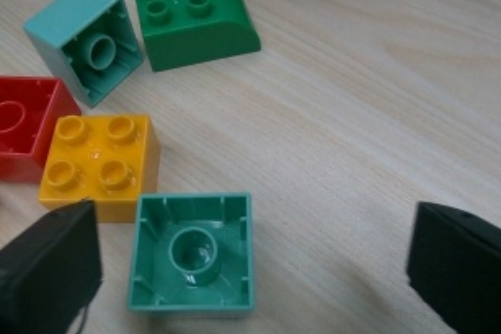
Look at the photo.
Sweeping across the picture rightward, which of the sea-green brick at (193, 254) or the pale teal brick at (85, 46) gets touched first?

the pale teal brick

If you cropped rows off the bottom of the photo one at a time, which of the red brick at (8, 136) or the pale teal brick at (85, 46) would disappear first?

the red brick

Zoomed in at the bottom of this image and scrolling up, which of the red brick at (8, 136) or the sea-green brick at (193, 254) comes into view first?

the sea-green brick

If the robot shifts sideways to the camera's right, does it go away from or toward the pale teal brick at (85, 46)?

away from

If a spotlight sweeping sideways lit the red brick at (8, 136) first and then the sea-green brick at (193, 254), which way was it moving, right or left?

right

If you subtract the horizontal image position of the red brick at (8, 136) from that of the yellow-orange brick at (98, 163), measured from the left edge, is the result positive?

yes

